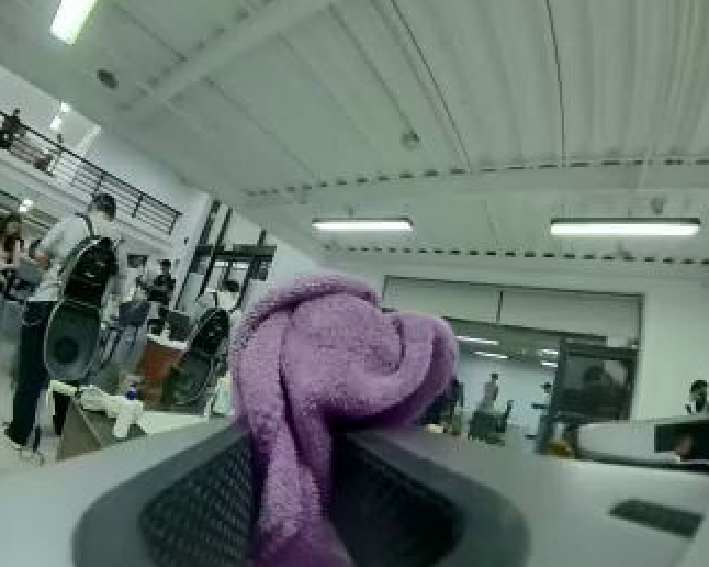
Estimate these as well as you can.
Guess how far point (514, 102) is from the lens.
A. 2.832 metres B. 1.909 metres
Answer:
B. 1.909 metres
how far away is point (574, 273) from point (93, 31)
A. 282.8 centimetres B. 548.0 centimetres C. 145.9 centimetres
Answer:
B. 548.0 centimetres
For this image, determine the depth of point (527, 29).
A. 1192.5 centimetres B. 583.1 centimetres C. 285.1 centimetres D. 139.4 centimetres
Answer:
D. 139.4 centimetres
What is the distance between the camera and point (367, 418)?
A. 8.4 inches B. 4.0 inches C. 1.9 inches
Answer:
B. 4.0 inches
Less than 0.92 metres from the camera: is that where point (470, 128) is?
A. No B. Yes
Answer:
A. No
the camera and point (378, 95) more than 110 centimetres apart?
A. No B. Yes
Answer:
B. Yes
